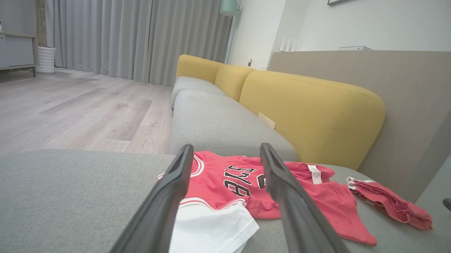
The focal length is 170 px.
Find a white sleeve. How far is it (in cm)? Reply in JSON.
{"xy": [212, 230], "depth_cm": 24.3}
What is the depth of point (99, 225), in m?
0.227
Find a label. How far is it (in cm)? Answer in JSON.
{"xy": [314, 169], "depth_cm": 46.1}
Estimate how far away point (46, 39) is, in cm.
239.3
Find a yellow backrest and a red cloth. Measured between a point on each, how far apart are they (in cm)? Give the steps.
Yellow backrest: pixel (326, 112), depth ≈ 75.1 cm
Red cloth: pixel (376, 194), depth ≈ 40.1 cm
Difference in the image plane ≈ 25.3 cm
Depth difference = 75.1 - 40.1 = 35.0 cm
Total distance = √(difference in the image plane² + depth difference²) = √(25.3² + 35.0²) = 43.2 cm
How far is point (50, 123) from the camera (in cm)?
114.5
